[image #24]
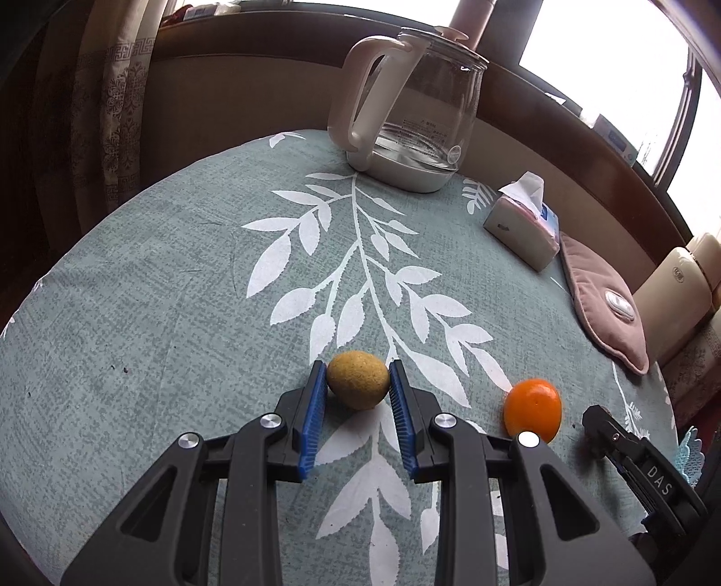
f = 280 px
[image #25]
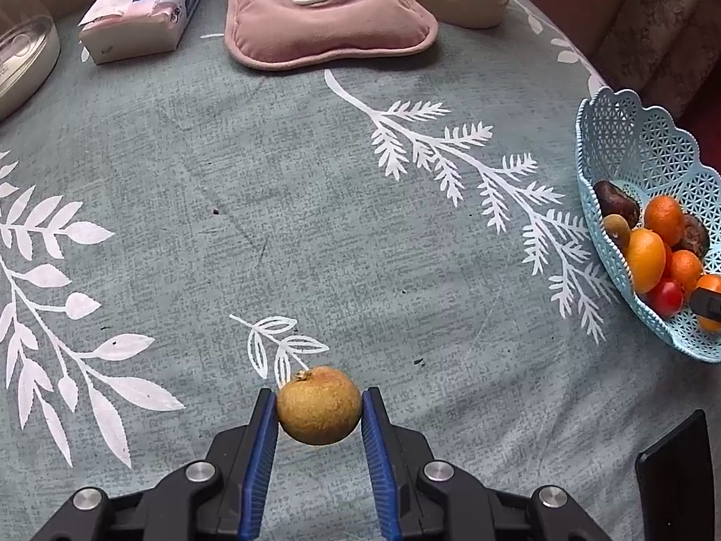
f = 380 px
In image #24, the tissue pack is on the right.
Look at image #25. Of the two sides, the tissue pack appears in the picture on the left.
